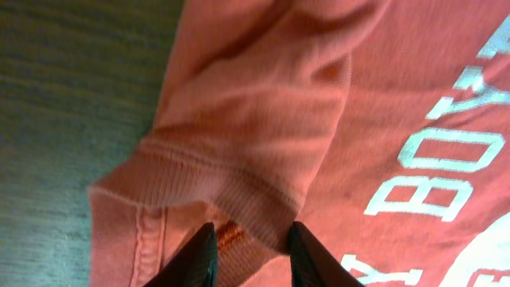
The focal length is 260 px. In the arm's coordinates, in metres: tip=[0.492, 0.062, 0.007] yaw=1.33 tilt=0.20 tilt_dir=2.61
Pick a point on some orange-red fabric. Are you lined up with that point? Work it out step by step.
Orange-red fabric: at (307, 83)
Spot straight below the gripper: (253, 235)
Error right in the picture: about 0.017 m
Error up in the picture: about 0.055 m
Picture right, in the arm's axes = (cos(yaw), sin(yaw)) = (cos(1.33), sin(1.33)) = (0.238, 0.971)
Picture up, in the arm's axes = (-sin(yaw), cos(yaw)) = (-0.971, 0.238)
Move = error right * picture right + error up * picture up = 0.017 * (0.238, 0.971) + 0.055 * (-0.971, 0.238) = (-0.049, 0.030) m
New position = tip + move = (0.492, 0.062) + (-0.049, 0.030) = (0.443, 0.092) m
Length of the move = sqrt((-0.049)^2 + 0.030^2) = 0.057 m
Lined up (within 0.02 m)? 0.057 >= 0.02, so no
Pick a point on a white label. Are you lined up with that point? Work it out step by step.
White label: at (413, 206)
Spot straight below the gripper: (253, 235)
Error right in the picture: about 0.070 m
Error up in the picture: about 0.003 m
Picture right, in the arm's axes = (cos(yaw), sin(yaw)) = (cos(1.33), sin(1.33)) = (0.238, 0.971)
Picture up, in the arm's axes = (-sin(yaw), cos(yaw)) = (-0.971, 0.238)
Move = error right * picture right + error up * picture up = 0.070 * (0.238, 0.971) + 0.003 * (-0.971, 0.238) = (0.014, 0.069) m
New position = tip + move = (0.492, 0.062) + (0.014, 0.069) = (0.506, 0.131) m
Length of the move = sqrt(0.014^2 + 0.069^2) = 0.070 m
Lined up (within 0.02 m)? 0.070 >= 0.02, so no
